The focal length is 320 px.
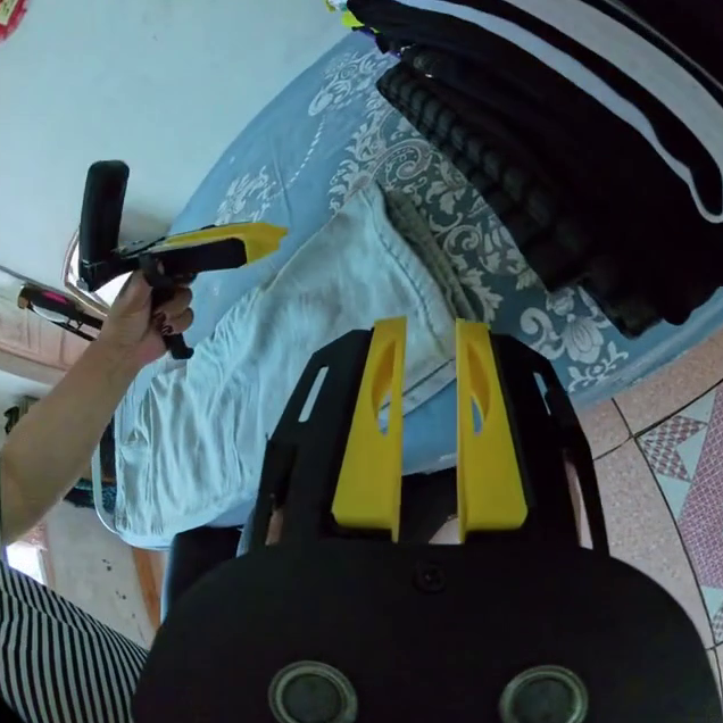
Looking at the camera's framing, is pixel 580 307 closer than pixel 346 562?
No

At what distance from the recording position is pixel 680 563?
571mm

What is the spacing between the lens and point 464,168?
0.979 feet

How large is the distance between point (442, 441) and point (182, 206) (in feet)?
5.47

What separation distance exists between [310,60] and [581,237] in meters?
1.34

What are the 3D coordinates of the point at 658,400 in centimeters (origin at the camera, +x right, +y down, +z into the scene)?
(94.0, 15.5, 73.3)

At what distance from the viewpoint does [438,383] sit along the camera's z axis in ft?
1.12

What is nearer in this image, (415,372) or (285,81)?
(415,372)

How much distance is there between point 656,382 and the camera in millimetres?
741

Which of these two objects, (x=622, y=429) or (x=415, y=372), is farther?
(x=622, y=429)

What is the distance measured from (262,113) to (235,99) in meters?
0.13

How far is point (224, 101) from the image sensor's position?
3.270ft

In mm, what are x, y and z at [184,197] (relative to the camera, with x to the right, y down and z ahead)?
(-905, -758, 1348)

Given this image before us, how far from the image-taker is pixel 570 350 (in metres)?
0.28

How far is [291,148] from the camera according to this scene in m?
0.76

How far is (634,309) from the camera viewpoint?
0.582 ft

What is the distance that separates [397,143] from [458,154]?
23.2cm

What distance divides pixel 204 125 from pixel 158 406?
3.636 ft

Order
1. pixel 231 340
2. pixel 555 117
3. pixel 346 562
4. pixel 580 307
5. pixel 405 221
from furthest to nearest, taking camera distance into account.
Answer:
pixel 231 340, pixel 405 221, pixel 580 307, pixel 555 117, pixel 346 562

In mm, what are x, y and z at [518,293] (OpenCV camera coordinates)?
(162, -69, 299)

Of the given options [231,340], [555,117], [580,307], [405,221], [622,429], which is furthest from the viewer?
[622,429]

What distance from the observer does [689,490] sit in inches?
24.09

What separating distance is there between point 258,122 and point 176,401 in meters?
1.05
